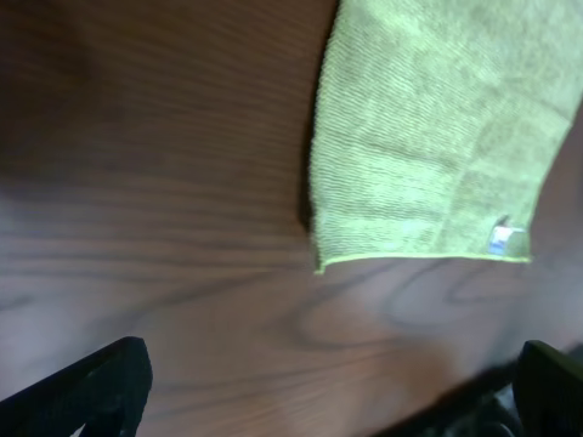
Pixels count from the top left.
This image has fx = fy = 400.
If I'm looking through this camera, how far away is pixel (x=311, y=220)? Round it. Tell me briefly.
The distance between the lens and pixel (x=311, y=220) is 21 centimeters.
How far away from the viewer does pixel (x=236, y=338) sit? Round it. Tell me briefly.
Relative to the camera, pixel (x=236, y=338) sits at a depth of 22 centimeters.
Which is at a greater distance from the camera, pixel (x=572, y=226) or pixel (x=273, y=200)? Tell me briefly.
Comparing pixel (x=572, y=226) with pixel (x=273, y=200), the object at greater depth is pixel (x=572, y=226).
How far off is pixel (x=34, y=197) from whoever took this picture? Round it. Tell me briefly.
The estimated depth of pixel (x=34, y=197) from the camera is 14 centimeters.
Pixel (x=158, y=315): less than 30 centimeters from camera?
yes
